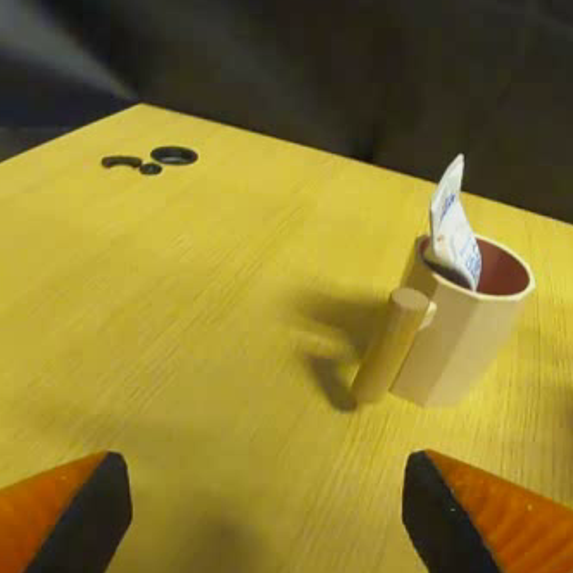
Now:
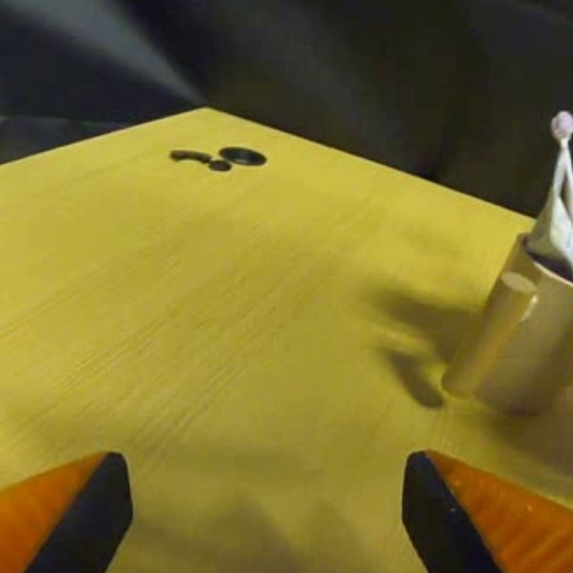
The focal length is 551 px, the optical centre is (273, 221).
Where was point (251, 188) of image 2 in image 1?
[182, 190]
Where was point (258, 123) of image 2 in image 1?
[192, 116]
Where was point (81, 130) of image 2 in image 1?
[22, 138]
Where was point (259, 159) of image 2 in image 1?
[191, 157]
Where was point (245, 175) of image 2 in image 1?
[176, 176]
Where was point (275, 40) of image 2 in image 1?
[197, 36]
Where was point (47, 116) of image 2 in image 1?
out of view
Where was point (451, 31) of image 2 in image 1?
[369, 18]
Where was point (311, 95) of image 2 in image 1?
[238, 88]
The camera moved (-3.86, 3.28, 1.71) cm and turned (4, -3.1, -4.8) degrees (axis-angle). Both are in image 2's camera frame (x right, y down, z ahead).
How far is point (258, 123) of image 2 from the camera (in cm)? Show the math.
In image 1: (192, 116)
Lens distortion: too large to triangulate
Depth by eye ≈ 69.6 cm
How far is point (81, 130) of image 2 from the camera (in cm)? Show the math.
In image 1: (22, 138)
Lens distortion: too large to triangulate
Depth by eye ≈ 72.8 cm
